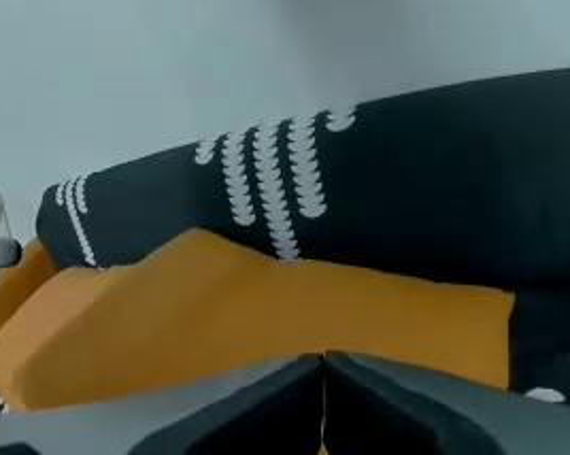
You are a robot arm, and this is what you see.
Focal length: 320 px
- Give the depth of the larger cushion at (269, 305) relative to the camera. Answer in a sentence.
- I'd estimate 37.8 cm.
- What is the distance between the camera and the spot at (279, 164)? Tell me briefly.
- About 51.0 cm.
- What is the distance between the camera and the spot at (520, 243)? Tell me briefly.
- About 39.0 cm from the camera.
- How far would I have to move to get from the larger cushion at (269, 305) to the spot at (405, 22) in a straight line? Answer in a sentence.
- It comes to 41.9 cm.
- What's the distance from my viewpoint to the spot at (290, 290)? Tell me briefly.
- Roughly 39.3 cm.
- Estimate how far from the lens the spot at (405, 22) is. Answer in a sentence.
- It's 37.3 cm away.
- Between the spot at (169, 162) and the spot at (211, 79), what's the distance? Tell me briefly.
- About 19.4 cm.
